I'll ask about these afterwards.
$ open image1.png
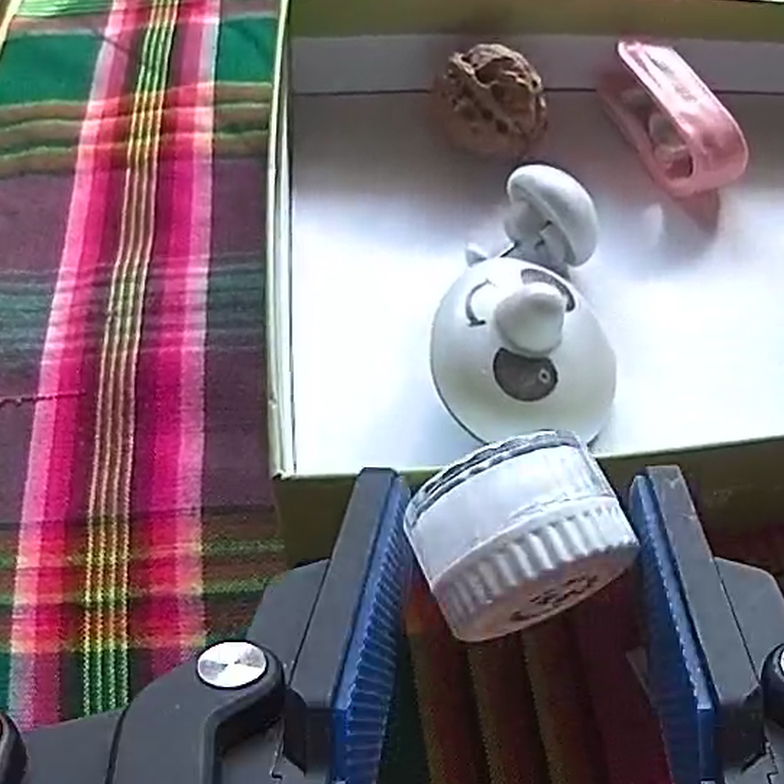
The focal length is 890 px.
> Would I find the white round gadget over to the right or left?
right
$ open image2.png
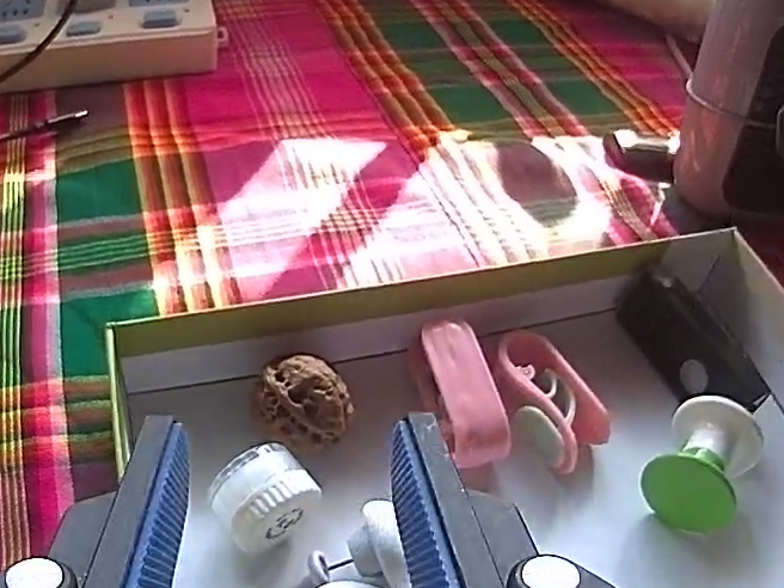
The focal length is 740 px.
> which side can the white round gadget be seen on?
left
